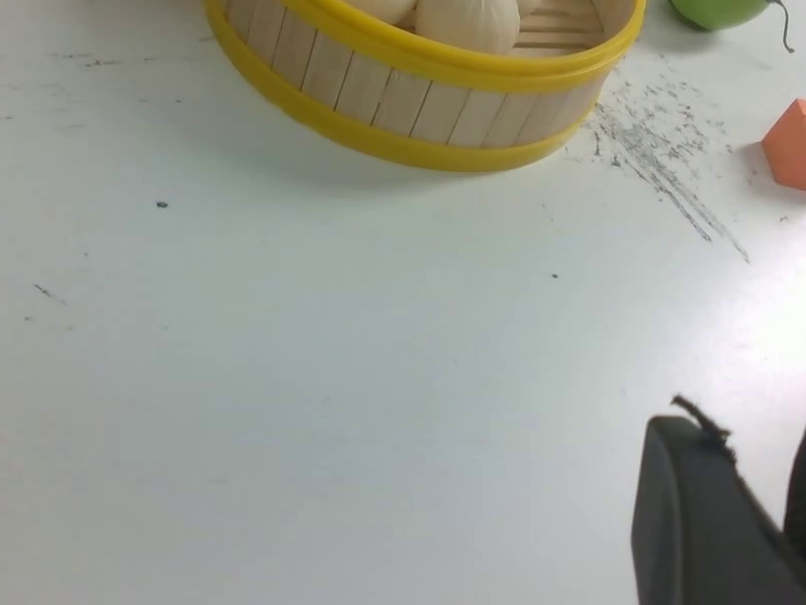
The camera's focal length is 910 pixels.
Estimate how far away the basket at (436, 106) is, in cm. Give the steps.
Actual size ≈ 21.3 cm
Edges: (211, 26), (640, 26)
Size in the image = 640 - 211 = 429 px
Depth = focal length × actual size / size in the image = 910 × 21.3 / 429 = 45.2 cm
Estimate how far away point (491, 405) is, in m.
0.37
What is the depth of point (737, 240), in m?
0.48
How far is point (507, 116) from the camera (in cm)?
42.5
